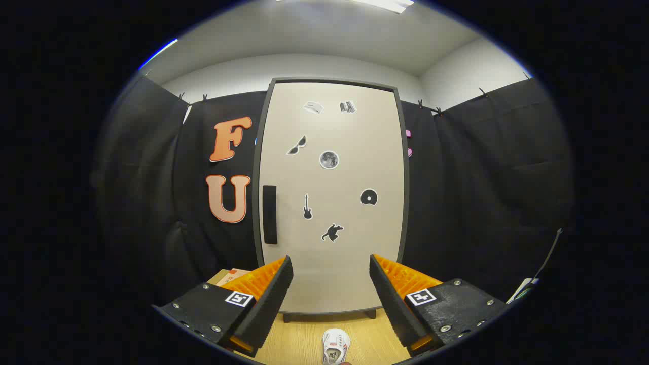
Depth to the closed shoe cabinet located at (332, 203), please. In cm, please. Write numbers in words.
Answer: Thirty-five centimetres
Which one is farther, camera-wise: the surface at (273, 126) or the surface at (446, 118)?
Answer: The surface at (446, 118)
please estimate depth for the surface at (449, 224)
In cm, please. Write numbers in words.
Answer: Eighty-one centimetres
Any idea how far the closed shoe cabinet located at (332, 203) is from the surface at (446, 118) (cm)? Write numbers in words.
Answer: One hundred eight centimetres
